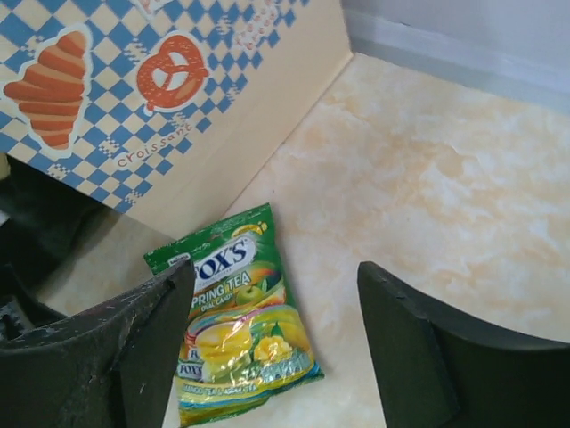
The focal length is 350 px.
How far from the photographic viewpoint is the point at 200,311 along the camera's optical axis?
31.1cm

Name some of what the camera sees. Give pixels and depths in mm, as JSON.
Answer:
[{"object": "green pouch", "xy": [236, 330], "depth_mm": 292}]

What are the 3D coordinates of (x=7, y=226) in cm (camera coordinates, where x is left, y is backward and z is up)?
(26.9, -33.4, -1.0)

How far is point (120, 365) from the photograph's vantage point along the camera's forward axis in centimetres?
8.0

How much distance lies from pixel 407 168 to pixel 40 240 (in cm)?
38.3

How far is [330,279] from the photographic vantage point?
311mm

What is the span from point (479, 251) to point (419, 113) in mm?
142

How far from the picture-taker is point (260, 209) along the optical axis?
0.34 m

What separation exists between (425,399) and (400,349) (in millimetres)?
17

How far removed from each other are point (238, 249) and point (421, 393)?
9.94 inches

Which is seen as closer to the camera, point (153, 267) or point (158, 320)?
point (158, 320)

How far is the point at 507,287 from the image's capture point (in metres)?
0.26

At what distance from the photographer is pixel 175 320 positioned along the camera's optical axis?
12.2 centimetres

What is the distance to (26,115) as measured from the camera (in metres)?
0.18

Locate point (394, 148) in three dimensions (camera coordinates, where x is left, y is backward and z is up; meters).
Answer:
(-0.105, -0.331, 0.065)

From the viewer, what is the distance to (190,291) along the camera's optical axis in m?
0.14

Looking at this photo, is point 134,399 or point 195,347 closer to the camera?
point 134,399

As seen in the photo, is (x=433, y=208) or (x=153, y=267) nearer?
(x=433, y=208)
